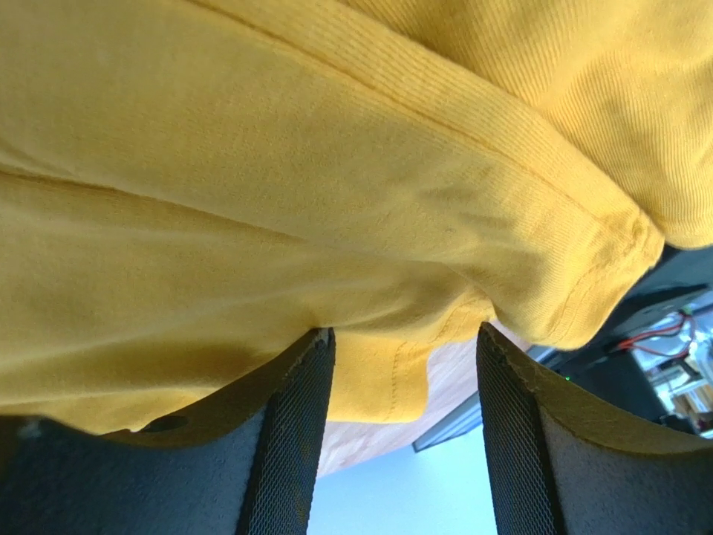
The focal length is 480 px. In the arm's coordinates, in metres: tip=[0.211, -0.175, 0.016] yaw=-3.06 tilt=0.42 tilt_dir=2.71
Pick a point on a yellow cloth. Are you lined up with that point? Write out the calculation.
Yellow cloth: at (232, 173)
Where the gripper would land: (401, 328)
Error right in the picture ≈ -0.027 m
Error up in the picture ≈ 0.076 m
Picture right, in the arm's axes = (cos(yaw), sin(yaw)) = (cos(-3.06), sin(-3.06)) = (-0.997, -0.082)
Picture up, in the arm's axes = (-sin(yaw), cos(yaw)) = (0.082, -0.997)
Move = error right · picture right + error up · picture up = -0.027 · (-0.997, -0.082) + 0.076 · (0.082, -0.997) = (0.033, -0.074) m
New position = tip + move = (0.211, -0.175) + (0.033, -0.074) = (0.244, -0.249) m
Distance to move = √(0.033² + (-0.074)²) = 0.081 m
Lined up (within 0.02 m)? 0.081 ≥ 0.02, so no
